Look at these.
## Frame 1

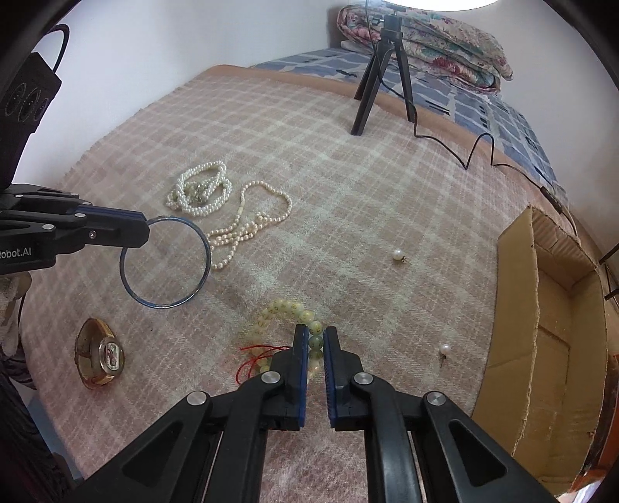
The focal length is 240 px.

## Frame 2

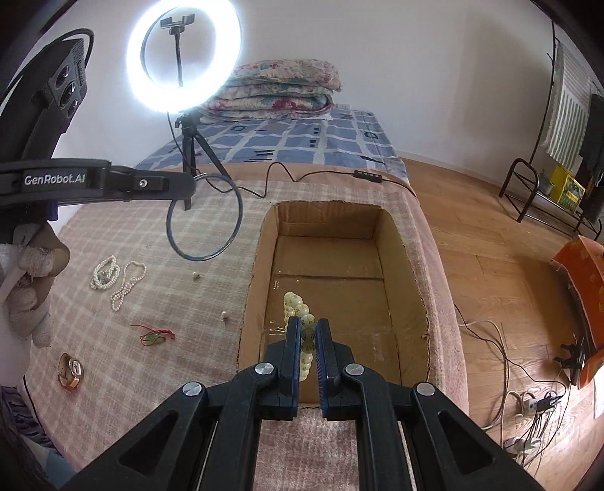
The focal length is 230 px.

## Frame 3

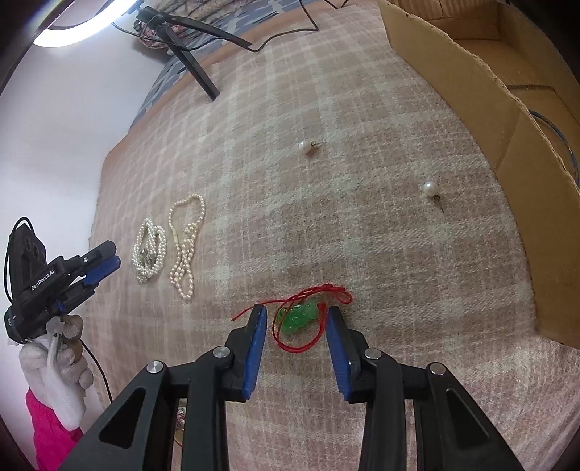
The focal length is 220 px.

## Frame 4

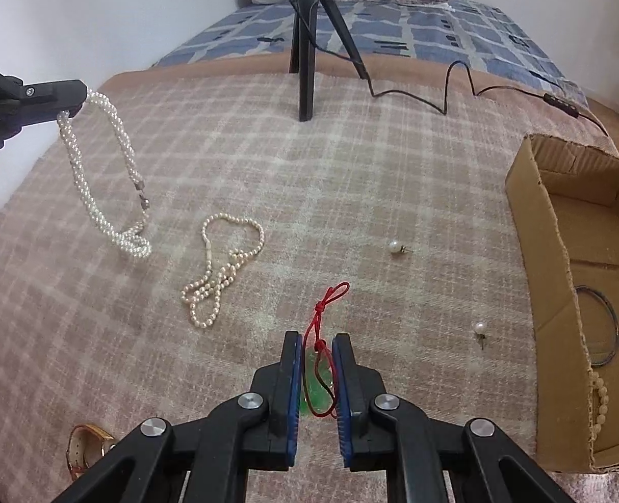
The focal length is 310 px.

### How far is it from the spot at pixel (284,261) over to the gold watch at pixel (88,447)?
Approx. 0.223 meters

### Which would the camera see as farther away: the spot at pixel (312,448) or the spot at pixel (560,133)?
The spot at pixel (560,133)

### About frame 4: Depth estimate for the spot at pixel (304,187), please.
Approx. 0.279 meters

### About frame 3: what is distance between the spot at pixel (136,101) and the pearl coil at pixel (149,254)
Approx. 0.806 meters

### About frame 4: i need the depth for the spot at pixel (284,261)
Approx. 0.236 meters

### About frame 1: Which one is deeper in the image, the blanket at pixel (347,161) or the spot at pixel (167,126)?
The spot at pixel (167,126)

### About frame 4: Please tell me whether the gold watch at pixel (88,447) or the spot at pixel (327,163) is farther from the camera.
The spot at pixel (327,163)

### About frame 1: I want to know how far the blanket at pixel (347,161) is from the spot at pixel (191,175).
Approx. 0.183 meters

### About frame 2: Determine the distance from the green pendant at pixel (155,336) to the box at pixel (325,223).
Approx. 0.295 meters

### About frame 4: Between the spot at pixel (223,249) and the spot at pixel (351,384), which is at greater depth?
The spot at pixel (223,249)

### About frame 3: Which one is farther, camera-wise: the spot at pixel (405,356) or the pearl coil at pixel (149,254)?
The pearl coil at pixel (149,254)

